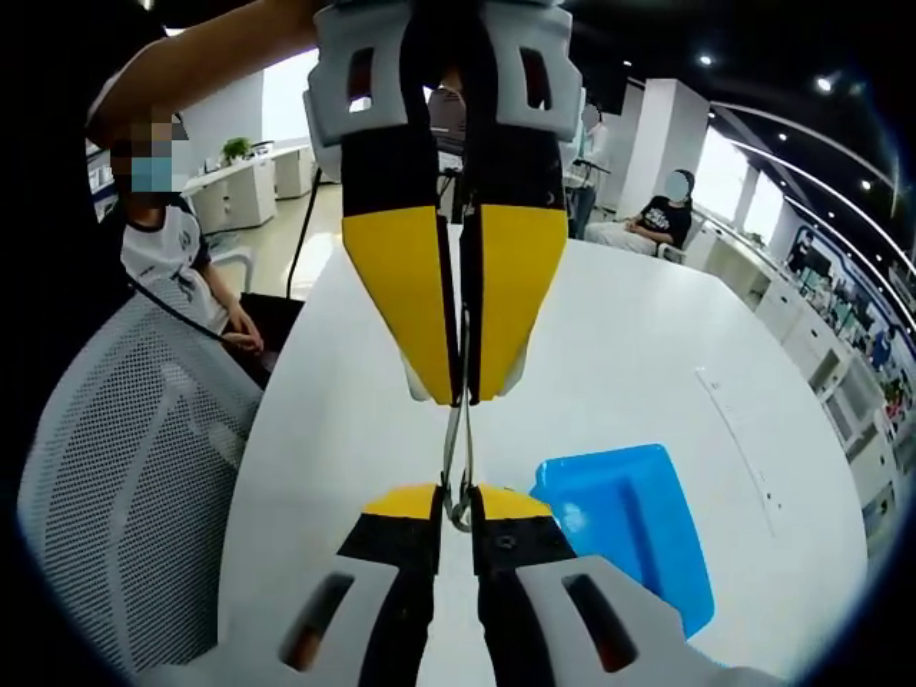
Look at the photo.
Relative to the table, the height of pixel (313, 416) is 0.0 cm.
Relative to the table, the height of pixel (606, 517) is 0.0 cm.
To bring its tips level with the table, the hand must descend 9.9 cm.
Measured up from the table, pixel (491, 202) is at 21.2 cm.
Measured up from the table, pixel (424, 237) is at 20.4 cm.
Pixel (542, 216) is 21.1 cm above the table.
